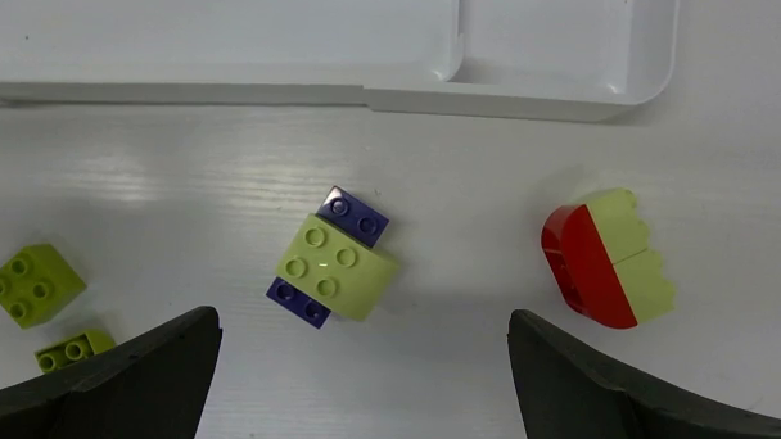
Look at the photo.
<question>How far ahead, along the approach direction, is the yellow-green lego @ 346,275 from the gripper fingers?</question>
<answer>Approximately 2.2 inches.</answer>
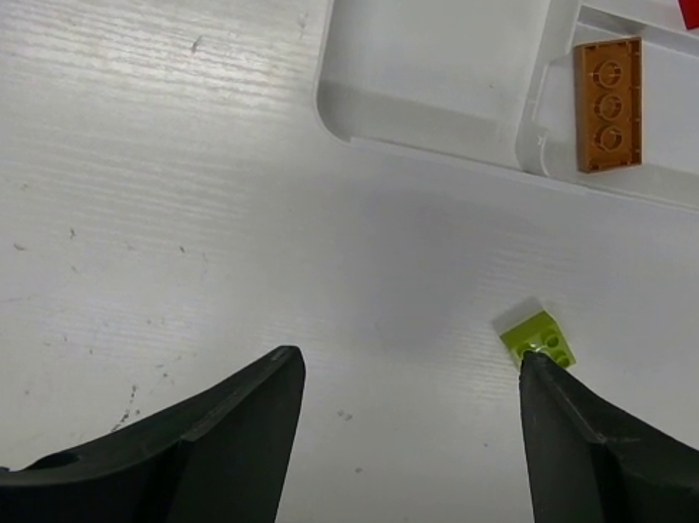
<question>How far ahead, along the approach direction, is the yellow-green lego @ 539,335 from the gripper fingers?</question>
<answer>Approximately 4.2 inches.</answer>
